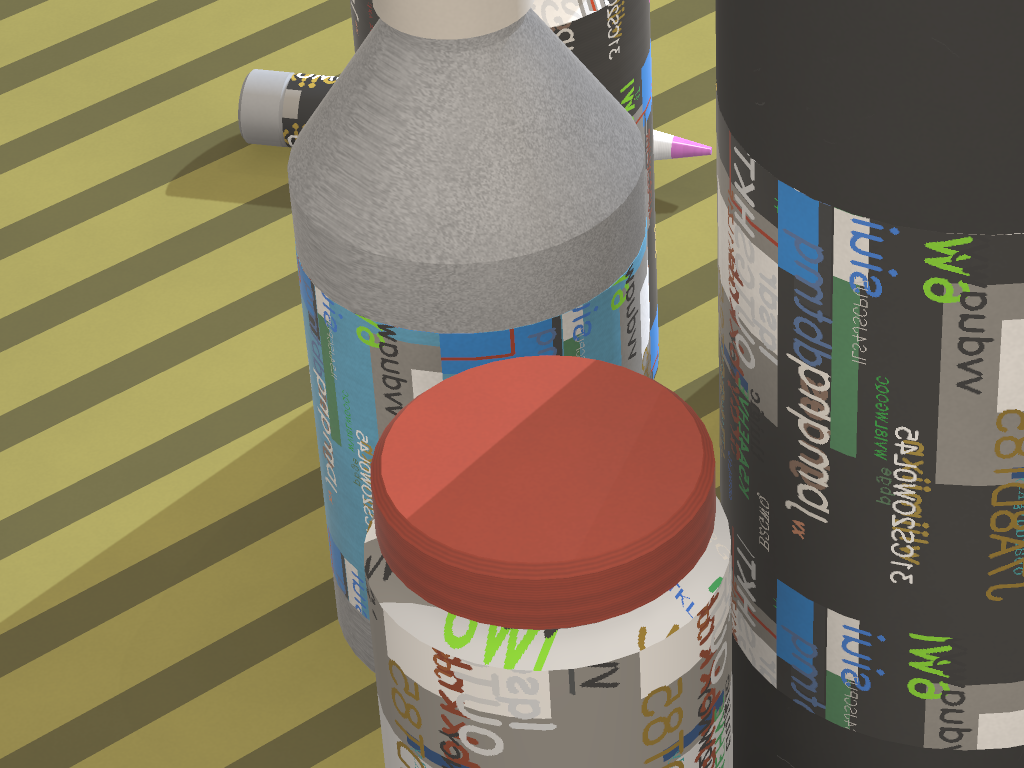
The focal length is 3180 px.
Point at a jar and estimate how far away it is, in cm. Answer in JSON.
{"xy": [550, 574], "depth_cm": 51.8}
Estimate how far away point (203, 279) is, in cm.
76.7
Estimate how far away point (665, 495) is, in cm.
53.0
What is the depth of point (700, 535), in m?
0.534
